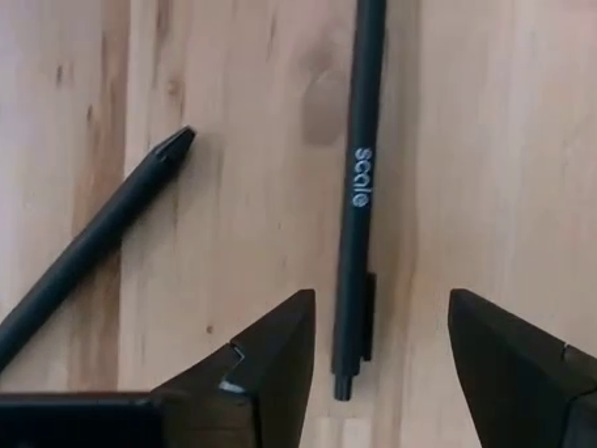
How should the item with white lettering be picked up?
Close the fingers gently across its narrow barrel, keeping clear of the push button at its end.
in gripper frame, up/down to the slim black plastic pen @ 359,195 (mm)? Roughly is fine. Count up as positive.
22
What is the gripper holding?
Nothing; it's open.
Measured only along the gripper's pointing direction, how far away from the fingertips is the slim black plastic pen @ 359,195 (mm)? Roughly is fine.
34
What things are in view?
Two black pens on a wooden surface, with two dark gripper fingers at the bottom edge.
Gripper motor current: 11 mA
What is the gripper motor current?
11 mA
